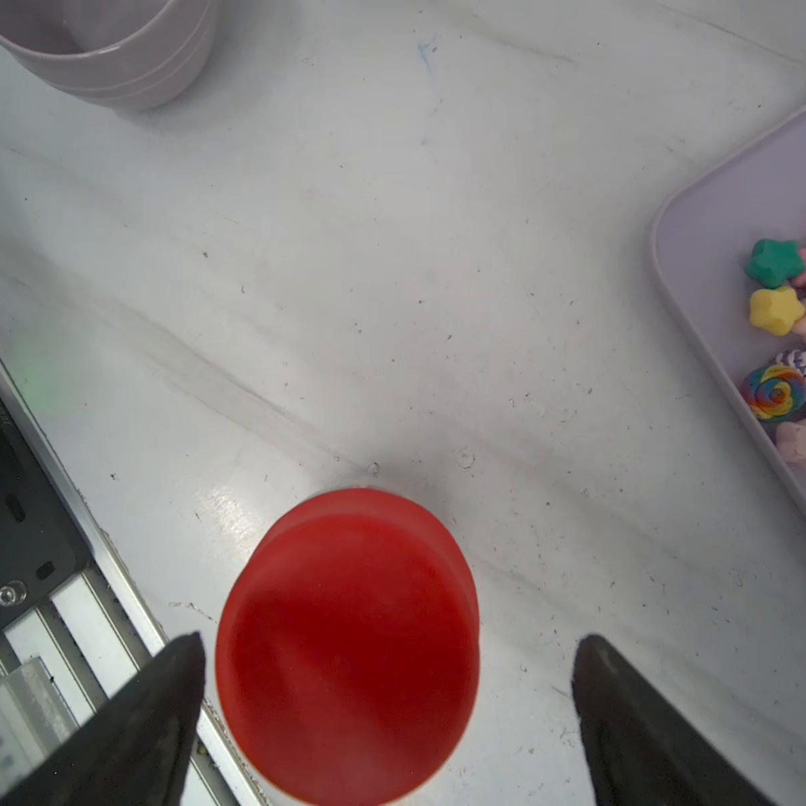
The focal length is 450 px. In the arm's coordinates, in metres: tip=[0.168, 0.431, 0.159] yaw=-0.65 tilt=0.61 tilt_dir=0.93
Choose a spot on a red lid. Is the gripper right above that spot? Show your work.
Red lid: pixel (346, 650)
Going straight down, the gripper lands at: (390, 641)
Offset right in the image ≈ -0.010 m
Offset up in the image ≈ -0.001 m
Image right, in the arm's axes = (cos(yaw), sin(yaw)) = (cos(-0.65), sin(-0.65)) = (0.796, -0.605)
Image up, in the arm's axes = (-sin(yaw), cos(yaw)) = (0.605, 0.796)
Move = offset right · image right + offset up · image up = -0.010 · (0.796, -0.605) + (-0.001) · (0.605, 0.796) = (-0.009, 0.005) m
New position = tip + move = (0.168, 0.431) + (-0.009, 0.005) = (0.159, 0.436) m
Distance to move = √((-0.009)² + 0.005²) = 0.010 m
Lined up (within 0.02 m)? 0.010 < 0.02, so yes
